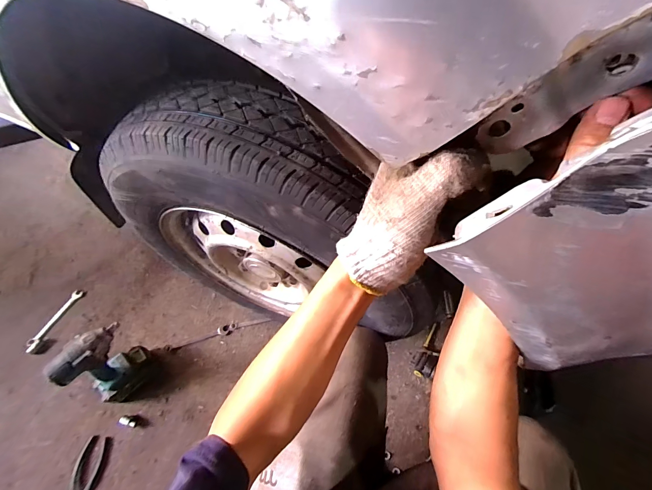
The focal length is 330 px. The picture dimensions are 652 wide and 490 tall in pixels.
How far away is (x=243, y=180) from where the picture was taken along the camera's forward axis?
0.361m

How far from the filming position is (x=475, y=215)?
200mm

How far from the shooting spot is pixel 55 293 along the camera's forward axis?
3.472ft

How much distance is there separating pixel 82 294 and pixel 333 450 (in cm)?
99.5

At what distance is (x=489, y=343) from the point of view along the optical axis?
280 mm

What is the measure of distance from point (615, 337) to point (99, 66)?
0.763 metres

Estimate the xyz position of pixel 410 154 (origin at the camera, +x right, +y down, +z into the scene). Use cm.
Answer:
(5.2, -5.5, 20.1)

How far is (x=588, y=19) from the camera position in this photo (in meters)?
0.146

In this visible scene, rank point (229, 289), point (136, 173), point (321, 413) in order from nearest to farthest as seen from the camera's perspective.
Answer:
point (136, 173) → point (321, 413) → point (229, 289)

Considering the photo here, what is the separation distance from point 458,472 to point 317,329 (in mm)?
208

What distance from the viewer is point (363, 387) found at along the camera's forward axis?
1.721ft

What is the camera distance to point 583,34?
15.1 centimetres

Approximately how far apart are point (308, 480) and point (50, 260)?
1.226 metres

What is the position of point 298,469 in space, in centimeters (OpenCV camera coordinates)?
(-3.8, 30.7, 45.1)

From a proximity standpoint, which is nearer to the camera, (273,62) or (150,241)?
(273,62)

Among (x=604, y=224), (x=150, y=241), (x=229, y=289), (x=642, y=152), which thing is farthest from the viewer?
(x=229, y=289)

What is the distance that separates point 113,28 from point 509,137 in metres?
0.601

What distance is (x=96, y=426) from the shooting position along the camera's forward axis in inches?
32.81

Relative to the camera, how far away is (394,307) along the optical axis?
479mm

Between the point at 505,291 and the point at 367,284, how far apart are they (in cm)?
9.2

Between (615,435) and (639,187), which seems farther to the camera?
(615,435)

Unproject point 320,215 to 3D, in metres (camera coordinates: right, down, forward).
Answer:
(-0.007, -0.033, 0.367)

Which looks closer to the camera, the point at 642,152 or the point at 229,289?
the point at 642,152
